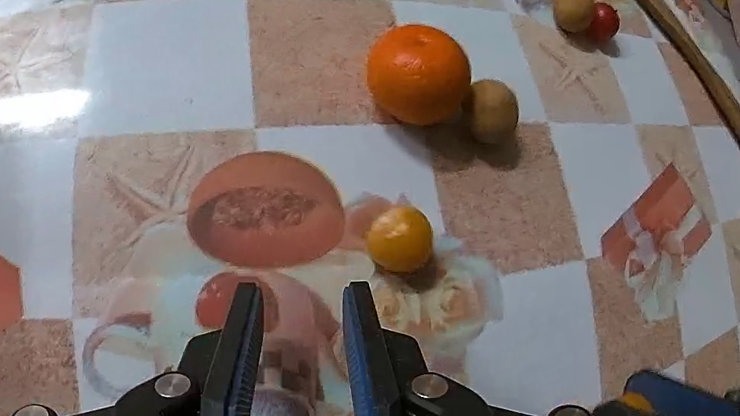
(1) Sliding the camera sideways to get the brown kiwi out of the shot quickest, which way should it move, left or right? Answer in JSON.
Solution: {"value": "left"}
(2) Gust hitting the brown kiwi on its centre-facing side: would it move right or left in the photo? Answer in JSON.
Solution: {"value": "right"}
